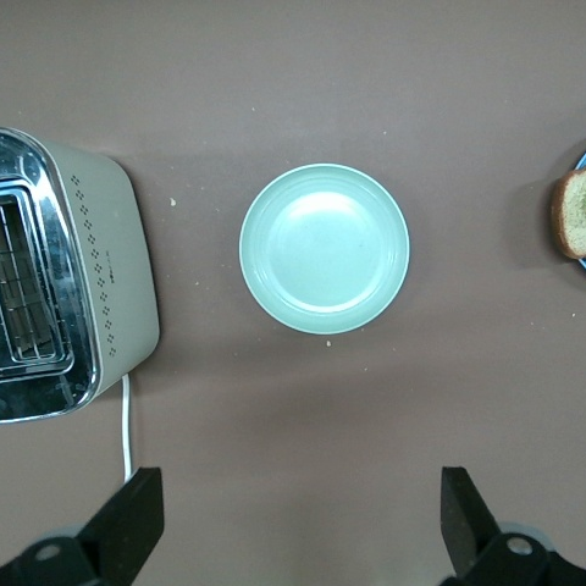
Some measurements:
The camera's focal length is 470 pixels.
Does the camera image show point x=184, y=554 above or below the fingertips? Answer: below
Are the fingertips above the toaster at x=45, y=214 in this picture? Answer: no
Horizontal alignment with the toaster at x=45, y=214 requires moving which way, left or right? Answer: left
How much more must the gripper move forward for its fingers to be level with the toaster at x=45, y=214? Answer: about 23.0 centimeters
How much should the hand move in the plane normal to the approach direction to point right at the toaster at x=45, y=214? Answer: left by 22.6 centimeters; up by 11.1 centimeters
